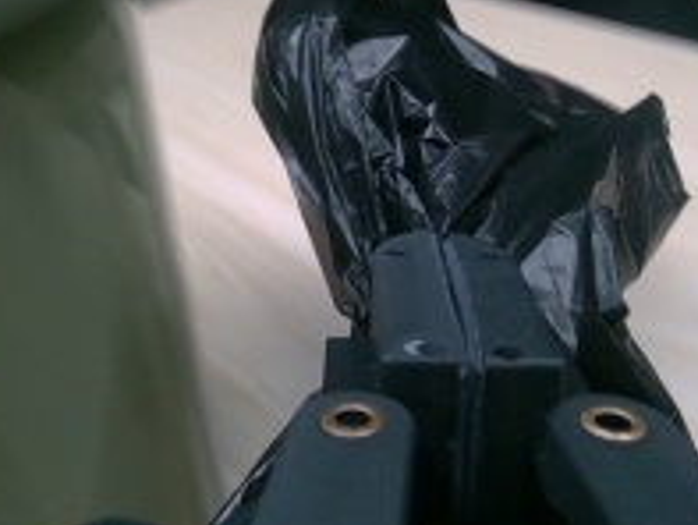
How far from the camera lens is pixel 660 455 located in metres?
0.065

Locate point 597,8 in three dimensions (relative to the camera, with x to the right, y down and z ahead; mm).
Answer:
(525, -537, 1602)

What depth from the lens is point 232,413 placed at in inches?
11.54

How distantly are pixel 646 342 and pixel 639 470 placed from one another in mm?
251

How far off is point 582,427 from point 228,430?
231mm

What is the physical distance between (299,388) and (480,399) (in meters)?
0.228

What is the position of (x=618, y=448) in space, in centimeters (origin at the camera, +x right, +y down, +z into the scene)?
(2.3, 1.6, 6.6)

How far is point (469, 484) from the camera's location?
77 mm

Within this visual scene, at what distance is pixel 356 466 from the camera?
6.4 cm

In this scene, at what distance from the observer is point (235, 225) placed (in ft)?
1.269

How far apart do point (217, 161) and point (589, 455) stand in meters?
0.392

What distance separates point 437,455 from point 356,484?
0.056ft

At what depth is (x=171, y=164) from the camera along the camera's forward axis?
17.30 inches

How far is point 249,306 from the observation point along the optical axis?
33.9 centimetres

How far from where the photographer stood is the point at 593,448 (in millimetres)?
66

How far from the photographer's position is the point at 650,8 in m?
1.553

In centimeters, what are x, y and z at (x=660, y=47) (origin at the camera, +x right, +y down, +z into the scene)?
(20.1, -13.8, 48.8)
